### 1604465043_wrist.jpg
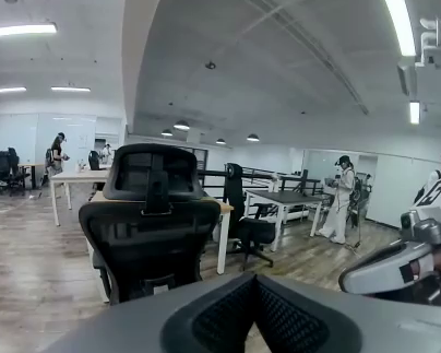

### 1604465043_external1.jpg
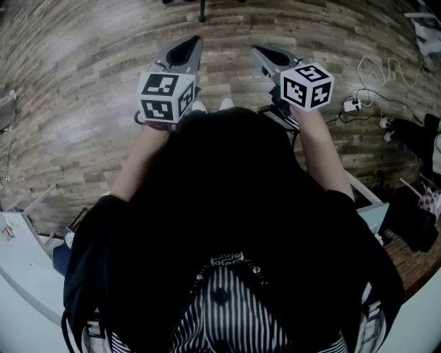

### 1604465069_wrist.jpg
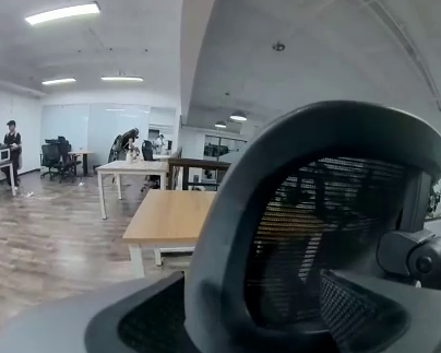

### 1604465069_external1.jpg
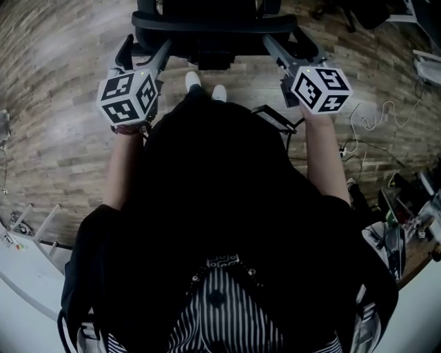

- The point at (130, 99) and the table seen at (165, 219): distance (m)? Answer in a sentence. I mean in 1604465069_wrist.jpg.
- distance from the point at (130, 99) to the table seen at (165, 219) is roughly 5.98 m
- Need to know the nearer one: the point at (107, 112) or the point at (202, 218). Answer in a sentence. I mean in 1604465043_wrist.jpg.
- The point at (107, 112) and the point at (202, 218) differ in depth, and the closer of them is the point at (202, 218).
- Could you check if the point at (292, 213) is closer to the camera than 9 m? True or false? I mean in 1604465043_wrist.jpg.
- true
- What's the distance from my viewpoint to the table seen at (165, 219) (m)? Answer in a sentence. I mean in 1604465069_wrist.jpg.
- The distance from the camera to the table seen at (165, 219) is 0.93 m.
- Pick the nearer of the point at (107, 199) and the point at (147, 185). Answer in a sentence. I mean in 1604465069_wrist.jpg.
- Of the point at (147, 185) and the point at (107, 199), the one nearer the lens is the point at (107, 199).
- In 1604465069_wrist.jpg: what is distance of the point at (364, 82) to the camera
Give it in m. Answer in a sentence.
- The distance between the lens and the point at (364, 82) is 2.97 m.
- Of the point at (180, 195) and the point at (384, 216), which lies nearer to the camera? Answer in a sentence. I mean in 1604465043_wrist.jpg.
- Between the point at (384, 216) and the point at (180, 195), the nearer to the camera turns out to be the point at (180, 195).
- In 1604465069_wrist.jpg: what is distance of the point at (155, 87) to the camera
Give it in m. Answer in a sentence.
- The point at (155, 87) lies at roughly 5.45 m from the camera.
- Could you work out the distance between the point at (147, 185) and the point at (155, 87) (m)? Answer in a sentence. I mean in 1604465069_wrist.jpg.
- The point at (147, 185) and the point at (155, 87) sit about 3.69 m from each other.
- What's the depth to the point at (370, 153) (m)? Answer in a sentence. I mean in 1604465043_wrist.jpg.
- Relative to the camera, the point at (370, 153) sits at a depth of 3.94 m.
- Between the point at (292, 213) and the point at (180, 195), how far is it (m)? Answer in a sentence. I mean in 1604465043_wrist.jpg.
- The straight-line distance between the point at (180, 195) and the point at (292, 213) is 3.56 m.
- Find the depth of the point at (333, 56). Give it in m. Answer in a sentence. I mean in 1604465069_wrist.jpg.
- The point at (333, 56) has a depth from the camera of 2.59 m.
